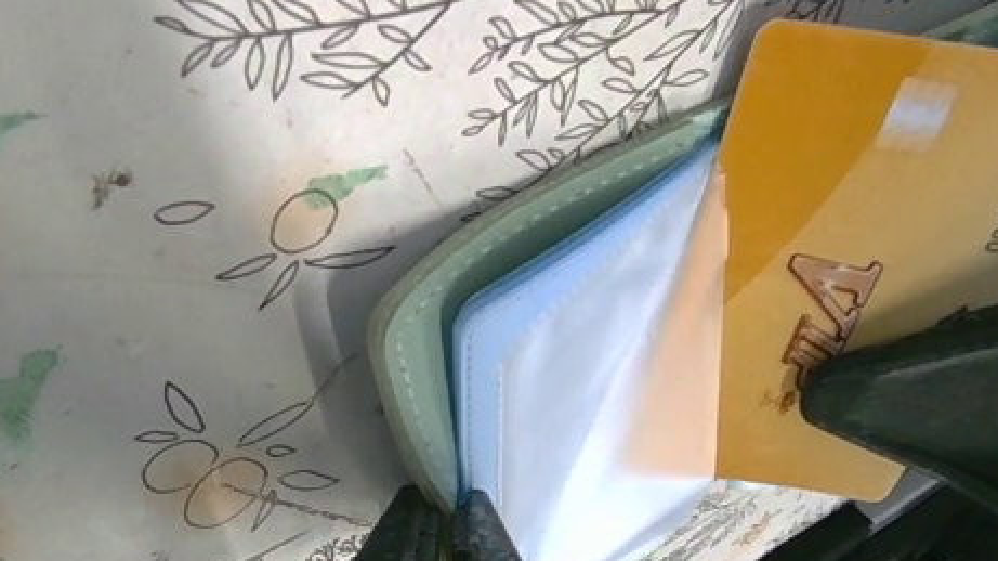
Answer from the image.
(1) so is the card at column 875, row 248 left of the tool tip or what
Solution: Nope.
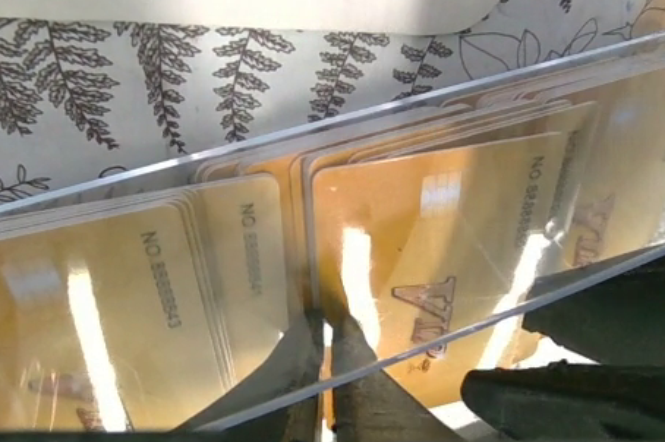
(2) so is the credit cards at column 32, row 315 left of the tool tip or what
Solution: Yep.
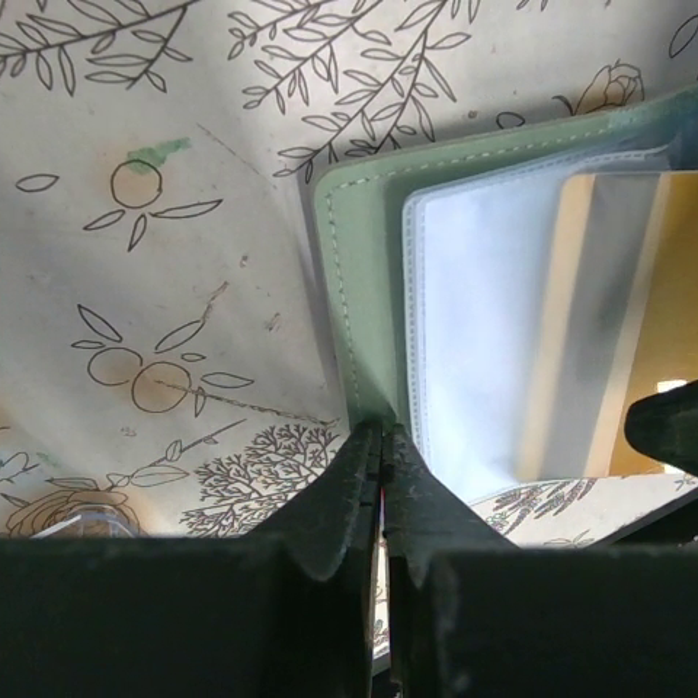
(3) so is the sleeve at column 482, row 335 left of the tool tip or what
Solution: Nope.
